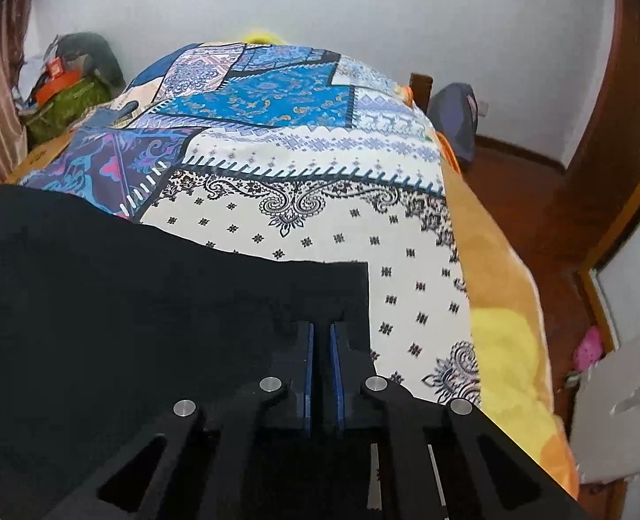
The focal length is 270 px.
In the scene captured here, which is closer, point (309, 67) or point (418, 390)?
point (418, 390)

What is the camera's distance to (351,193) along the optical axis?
0.191 metres

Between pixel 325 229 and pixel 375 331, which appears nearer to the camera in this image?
pixel 375 331

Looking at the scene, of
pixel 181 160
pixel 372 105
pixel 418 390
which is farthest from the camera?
pixel 372 105

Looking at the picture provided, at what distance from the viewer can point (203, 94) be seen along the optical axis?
31.3 cm

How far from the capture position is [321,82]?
372 mm

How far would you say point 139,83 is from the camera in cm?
48.9

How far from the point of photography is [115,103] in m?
0.460

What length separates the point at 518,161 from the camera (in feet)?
4.524

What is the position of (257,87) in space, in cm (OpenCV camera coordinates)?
(-9.7, -26.9, 35.8)

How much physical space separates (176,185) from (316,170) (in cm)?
11.4

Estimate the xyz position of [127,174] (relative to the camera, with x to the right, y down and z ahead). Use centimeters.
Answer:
(-16.6, -7.5, 18.6)

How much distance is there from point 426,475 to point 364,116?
13.50 inches

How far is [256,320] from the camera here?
129 mm

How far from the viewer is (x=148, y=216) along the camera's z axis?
173mm

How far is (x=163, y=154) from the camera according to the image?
20.6 centimetres

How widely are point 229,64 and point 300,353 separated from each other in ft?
2.140

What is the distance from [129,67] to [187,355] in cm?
184.2

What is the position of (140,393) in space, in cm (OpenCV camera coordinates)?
(-8.6, 6.3, 9.8)

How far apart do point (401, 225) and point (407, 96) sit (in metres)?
0.409

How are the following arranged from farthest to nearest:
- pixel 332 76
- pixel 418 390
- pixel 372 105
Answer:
pixel 332 76, pixel 372 105, pixel 418 390

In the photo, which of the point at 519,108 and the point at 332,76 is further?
the point at 519,108

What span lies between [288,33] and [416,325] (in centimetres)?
146.5
